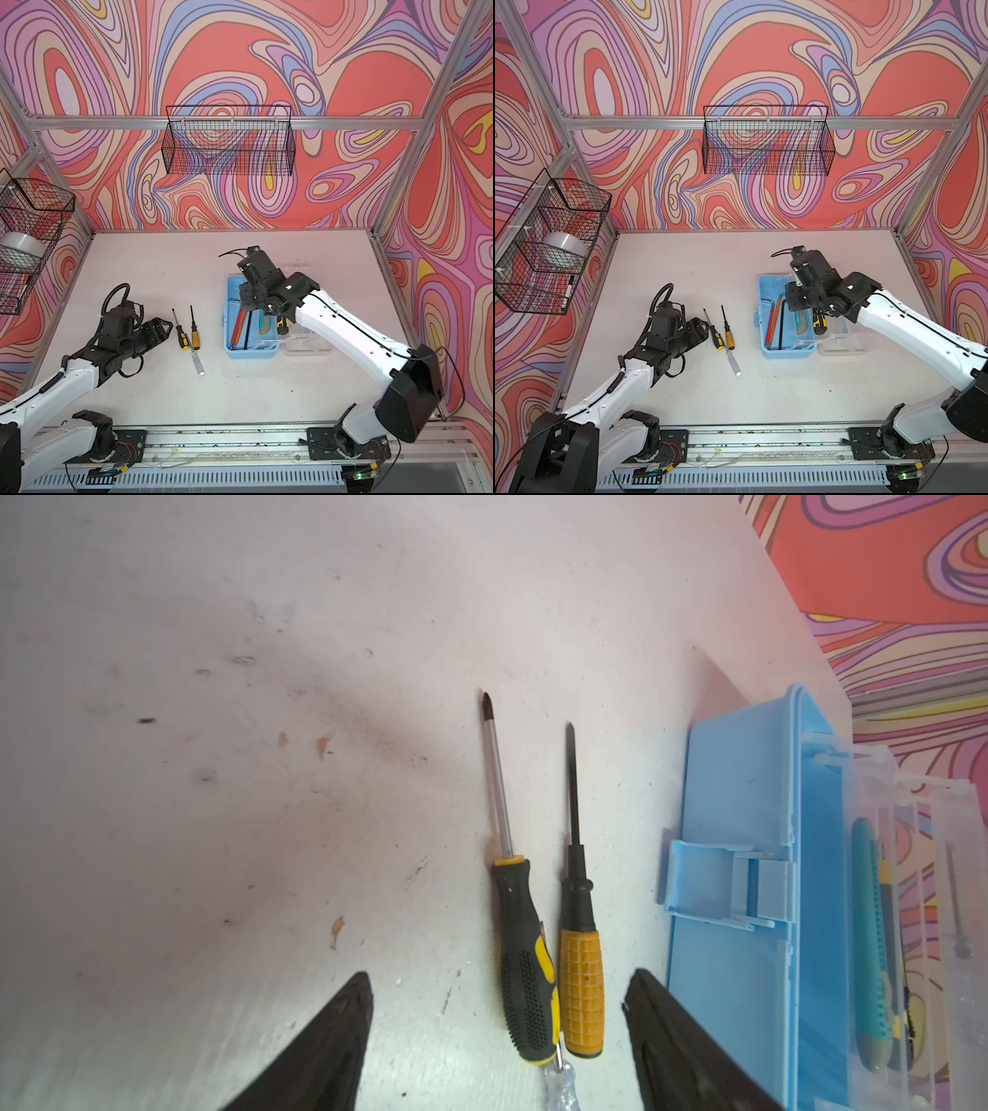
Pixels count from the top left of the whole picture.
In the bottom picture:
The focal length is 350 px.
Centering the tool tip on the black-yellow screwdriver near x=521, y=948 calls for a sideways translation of 1.2 cm right.
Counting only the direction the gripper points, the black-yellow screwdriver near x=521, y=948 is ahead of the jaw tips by 4.6 cm.
